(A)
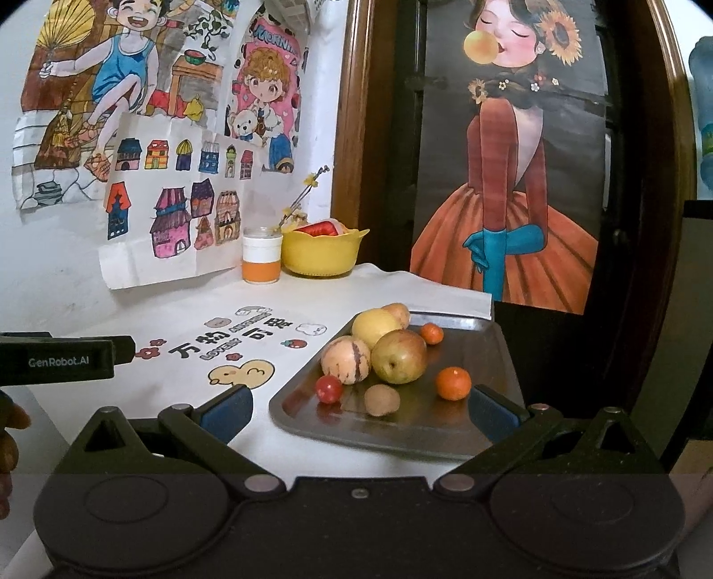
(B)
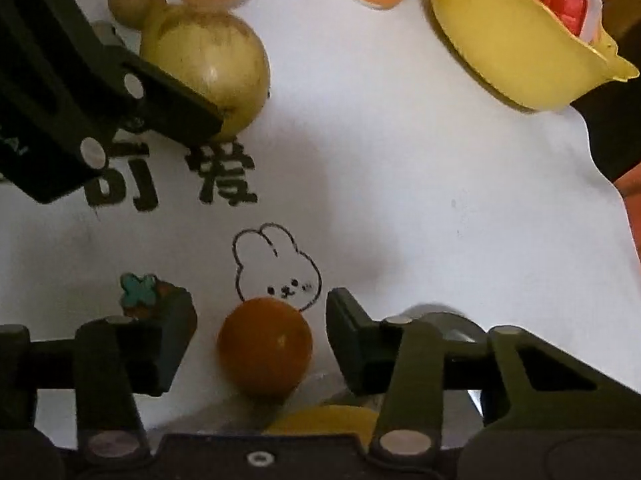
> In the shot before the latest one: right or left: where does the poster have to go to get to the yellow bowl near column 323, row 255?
Left.
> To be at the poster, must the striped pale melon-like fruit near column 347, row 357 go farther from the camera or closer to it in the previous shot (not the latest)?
Farther.
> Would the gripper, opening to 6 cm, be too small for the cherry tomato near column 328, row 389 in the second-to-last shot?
No.
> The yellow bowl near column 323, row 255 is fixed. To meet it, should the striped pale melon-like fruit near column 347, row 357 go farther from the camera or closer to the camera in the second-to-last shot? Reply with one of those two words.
Farther.
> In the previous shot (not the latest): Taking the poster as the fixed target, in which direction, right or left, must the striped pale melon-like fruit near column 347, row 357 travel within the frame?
Right.
